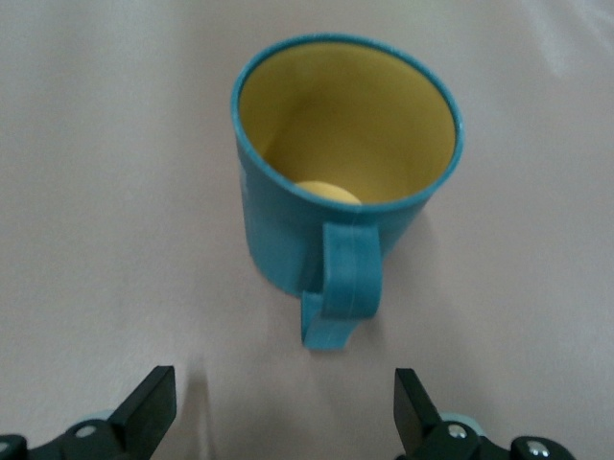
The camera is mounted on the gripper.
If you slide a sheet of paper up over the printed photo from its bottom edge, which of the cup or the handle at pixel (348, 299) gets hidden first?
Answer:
the handle
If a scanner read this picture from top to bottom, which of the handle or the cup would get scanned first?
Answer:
the cup
